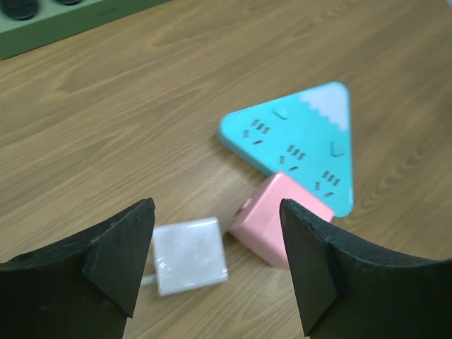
Q1. Setting something down next to the pink cube adapter but not between the block at [188, 251] and the pink cube adapter, which side of the pink cube adapter should it go, left or right?
A1. Right

Q2. Reading the picture like a line of English text, which of the block at [188, 251] or the pink cube adapter would you reach first?
A2. The block

